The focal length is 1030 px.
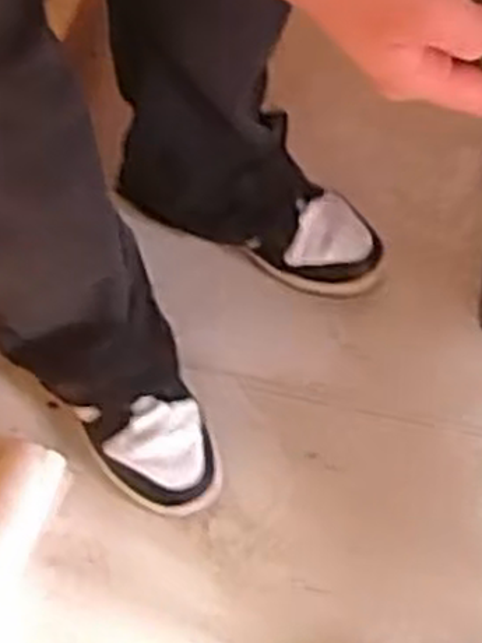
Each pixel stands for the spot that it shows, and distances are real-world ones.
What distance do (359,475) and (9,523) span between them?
32.6 centimetres

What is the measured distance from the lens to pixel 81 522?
95.1cm

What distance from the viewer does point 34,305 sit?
80.8cm

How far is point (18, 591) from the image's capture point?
35.10 inches

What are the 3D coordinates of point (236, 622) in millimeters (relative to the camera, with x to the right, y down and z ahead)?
(-4, 268, 895)

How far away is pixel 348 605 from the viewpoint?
900 mm

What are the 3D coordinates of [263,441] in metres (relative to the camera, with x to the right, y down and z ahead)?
(0.021, 0.115, 0.974)

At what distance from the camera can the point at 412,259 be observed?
1076 millimetres

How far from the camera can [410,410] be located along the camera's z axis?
100.0 cm

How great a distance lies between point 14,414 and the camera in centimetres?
97.8

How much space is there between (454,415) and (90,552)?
1.214 feet

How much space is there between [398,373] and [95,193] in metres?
0.399

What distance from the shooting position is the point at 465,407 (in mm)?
988

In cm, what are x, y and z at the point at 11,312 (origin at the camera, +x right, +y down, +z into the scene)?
(-18.0, -0.6, 81.1)

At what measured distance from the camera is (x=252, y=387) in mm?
1007

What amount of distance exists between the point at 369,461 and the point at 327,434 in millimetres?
49

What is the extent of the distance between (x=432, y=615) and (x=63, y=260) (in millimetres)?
445
